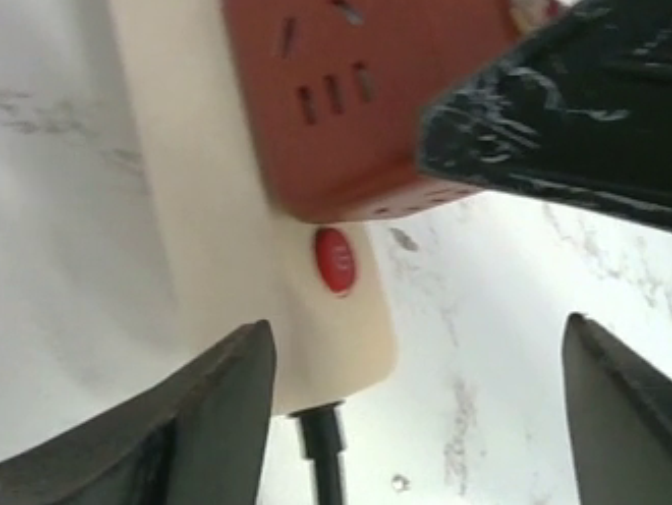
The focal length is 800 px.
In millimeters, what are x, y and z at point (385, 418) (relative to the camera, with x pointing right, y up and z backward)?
(16, -53, -258)

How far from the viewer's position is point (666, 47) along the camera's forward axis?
0.386ft

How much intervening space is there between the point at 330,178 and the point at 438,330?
0.136 meters

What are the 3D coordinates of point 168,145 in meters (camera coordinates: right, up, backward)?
(-0.036, 0.023, -0.179)

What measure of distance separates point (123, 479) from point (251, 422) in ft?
0.173

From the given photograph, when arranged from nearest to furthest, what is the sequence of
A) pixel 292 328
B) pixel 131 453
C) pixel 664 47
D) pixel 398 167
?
pixel 131 453 → pixel 664 47 → pixel 398 167 → pixel 292 328

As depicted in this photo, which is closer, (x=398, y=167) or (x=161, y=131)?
(x=398, y=167)

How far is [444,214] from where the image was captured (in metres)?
0.293

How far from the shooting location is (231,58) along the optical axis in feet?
0.558

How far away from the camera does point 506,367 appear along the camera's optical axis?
302 mm

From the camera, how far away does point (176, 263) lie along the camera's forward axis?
0.591 ft

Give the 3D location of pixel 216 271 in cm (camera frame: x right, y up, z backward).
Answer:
(-2.5, -0.4, -17.5)

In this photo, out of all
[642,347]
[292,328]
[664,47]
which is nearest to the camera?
[664,47]

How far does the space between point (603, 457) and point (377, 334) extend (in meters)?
0.085

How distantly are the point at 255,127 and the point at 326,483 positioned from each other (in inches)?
3.17

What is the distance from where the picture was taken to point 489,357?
0.296 m

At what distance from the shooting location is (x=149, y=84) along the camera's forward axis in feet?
0.594

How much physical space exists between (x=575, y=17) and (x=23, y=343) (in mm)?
139

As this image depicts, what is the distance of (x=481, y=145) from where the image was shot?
13.3cm

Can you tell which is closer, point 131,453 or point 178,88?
point 131,453

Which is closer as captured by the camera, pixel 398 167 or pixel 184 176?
pixel 398 167

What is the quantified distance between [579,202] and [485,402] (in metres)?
0.176

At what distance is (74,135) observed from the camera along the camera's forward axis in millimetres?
205
